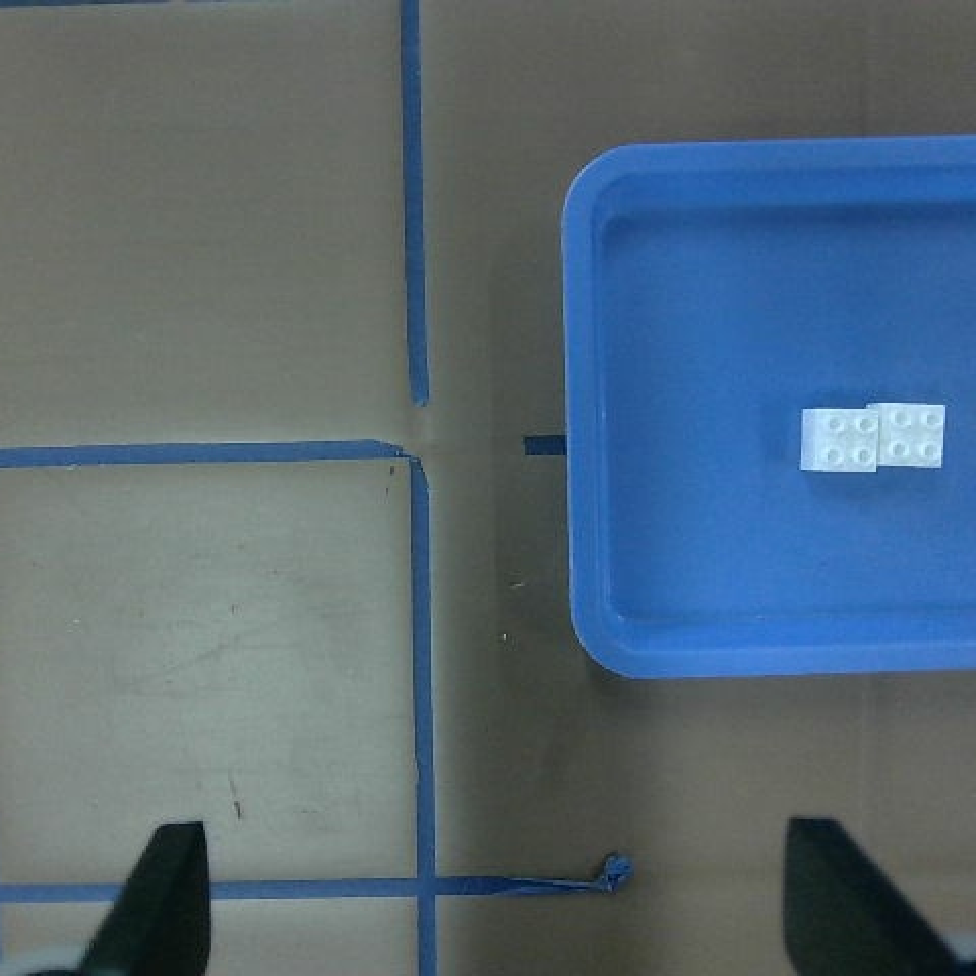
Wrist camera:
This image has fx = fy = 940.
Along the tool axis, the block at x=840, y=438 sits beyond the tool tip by 0.330 metres.
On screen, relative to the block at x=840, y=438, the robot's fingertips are lower.
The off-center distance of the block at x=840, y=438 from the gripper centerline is 0.195 metres to the right.
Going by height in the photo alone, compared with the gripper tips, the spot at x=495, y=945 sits lower.
